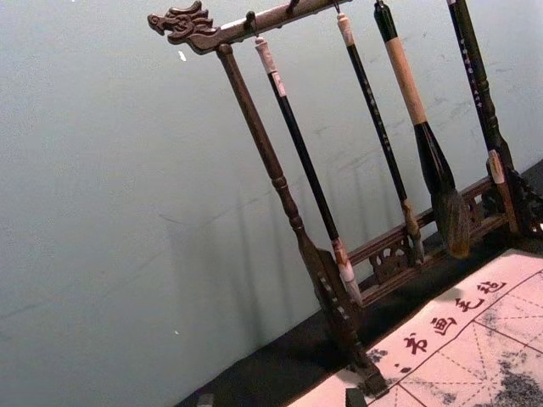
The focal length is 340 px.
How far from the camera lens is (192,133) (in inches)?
14.19

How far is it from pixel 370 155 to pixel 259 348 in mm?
266

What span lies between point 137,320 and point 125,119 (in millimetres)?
211

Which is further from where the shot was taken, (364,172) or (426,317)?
(364,172)

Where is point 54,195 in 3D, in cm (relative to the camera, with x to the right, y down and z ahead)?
(-21.6, -0.3, 32.8)

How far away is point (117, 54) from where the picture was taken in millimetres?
335

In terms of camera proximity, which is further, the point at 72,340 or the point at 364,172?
the point at 364,172

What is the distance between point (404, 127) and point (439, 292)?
8.29 inches

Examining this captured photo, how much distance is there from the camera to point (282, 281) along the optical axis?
394mm

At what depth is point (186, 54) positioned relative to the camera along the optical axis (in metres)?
0.354

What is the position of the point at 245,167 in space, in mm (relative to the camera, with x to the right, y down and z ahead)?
(-31, -35, 378)

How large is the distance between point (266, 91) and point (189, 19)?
143 millimetres

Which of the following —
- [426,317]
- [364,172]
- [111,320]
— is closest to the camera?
[426,317]

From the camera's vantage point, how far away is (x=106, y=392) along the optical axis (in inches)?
13.52

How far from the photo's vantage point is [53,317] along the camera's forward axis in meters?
0.331

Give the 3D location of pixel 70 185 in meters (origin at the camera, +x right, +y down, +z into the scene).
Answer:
(-0.202, -0.013, 0.331)

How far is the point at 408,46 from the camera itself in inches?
16.88

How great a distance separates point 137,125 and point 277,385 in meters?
0.291

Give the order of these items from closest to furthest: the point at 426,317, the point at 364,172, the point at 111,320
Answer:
the point at 426,317 < the point at 111,320 < the point at 364,172

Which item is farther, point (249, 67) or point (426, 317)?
point (249, 67)

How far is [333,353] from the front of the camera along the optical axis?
32.6 centimetres

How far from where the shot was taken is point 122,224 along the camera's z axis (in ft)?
1.136

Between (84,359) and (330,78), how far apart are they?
0.411 meters
